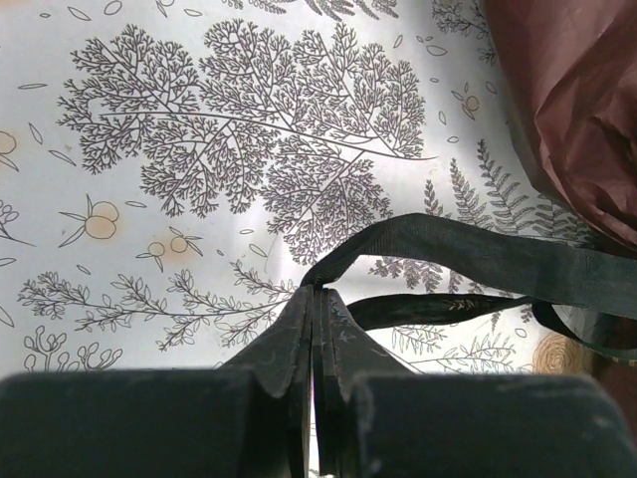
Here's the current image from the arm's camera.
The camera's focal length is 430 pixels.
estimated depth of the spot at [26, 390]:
3.2 cm.
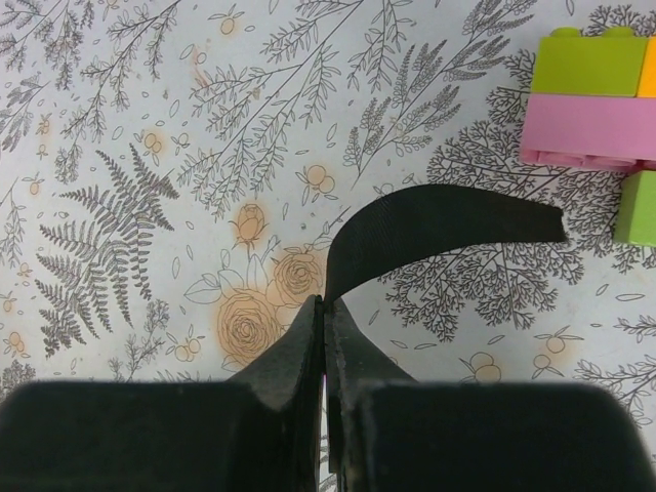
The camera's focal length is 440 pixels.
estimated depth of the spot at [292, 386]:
7.4 cm.
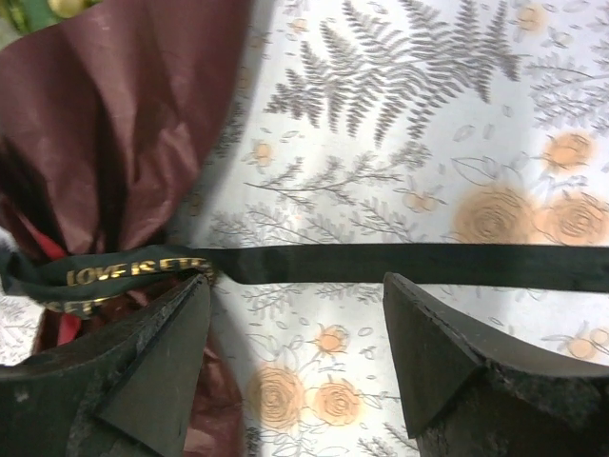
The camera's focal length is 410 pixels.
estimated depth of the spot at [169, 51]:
23.7 cm.
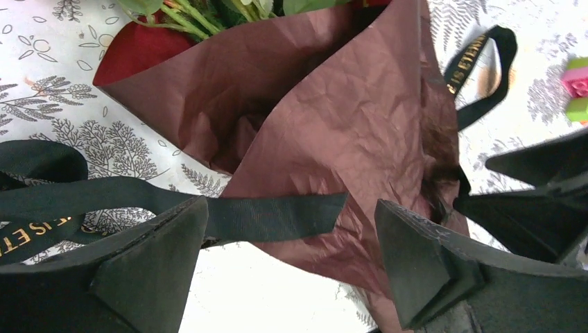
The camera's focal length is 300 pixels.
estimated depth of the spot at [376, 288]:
18.8 cm.
